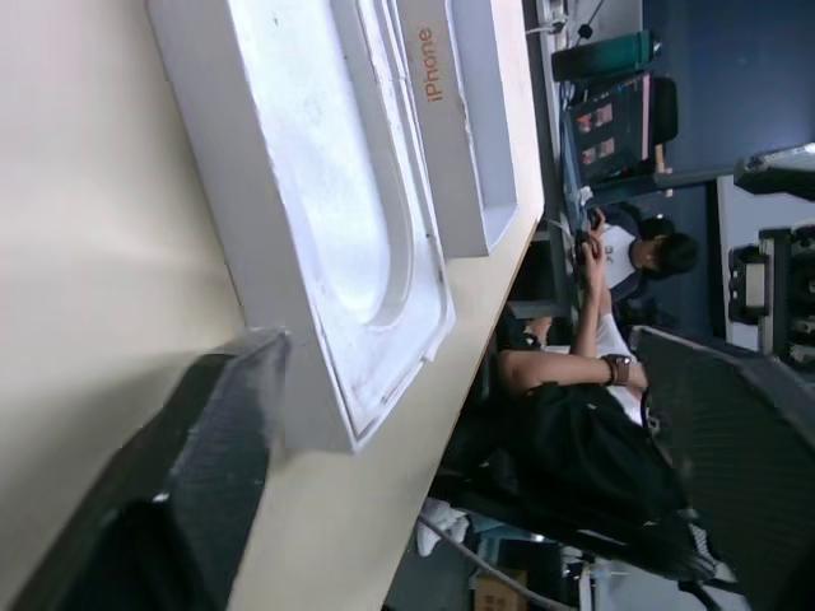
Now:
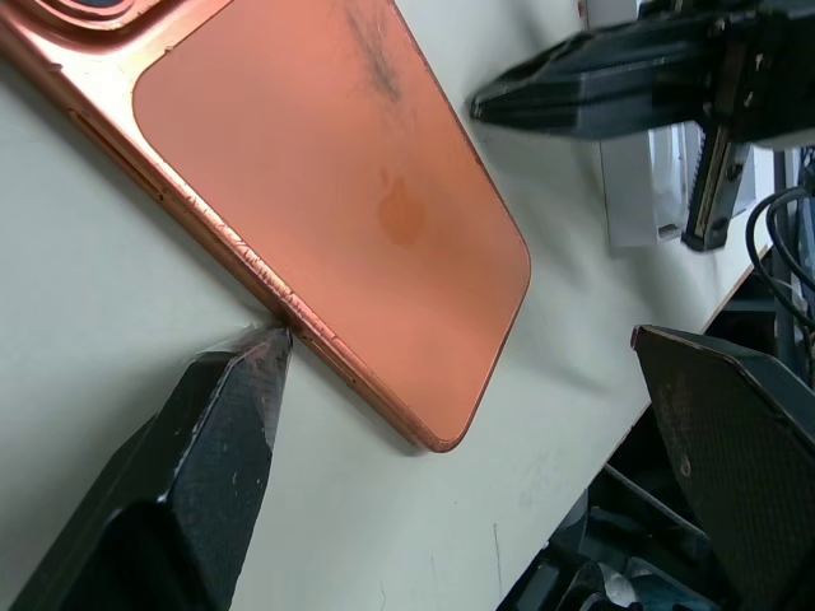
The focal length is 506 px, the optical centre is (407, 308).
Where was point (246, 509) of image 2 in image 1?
on the gripper
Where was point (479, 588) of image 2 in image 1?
out of view
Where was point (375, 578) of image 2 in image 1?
out of view
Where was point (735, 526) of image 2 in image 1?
on the gripper
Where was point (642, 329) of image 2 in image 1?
on the gripper
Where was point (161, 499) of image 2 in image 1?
on the gripper
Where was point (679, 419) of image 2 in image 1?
on the gripper
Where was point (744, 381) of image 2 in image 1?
on the gripper
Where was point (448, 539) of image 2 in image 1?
out of view
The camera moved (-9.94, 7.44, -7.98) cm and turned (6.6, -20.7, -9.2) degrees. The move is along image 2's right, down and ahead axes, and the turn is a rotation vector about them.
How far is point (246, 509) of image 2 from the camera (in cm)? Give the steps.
Same point in image 1: it moves with the camera, so can't triangulate
Depth ≈ 7.4 cm
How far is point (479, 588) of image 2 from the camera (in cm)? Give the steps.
Same point in image 1: out of view, so can't triangulate
Depth ≈ 14.8 cm
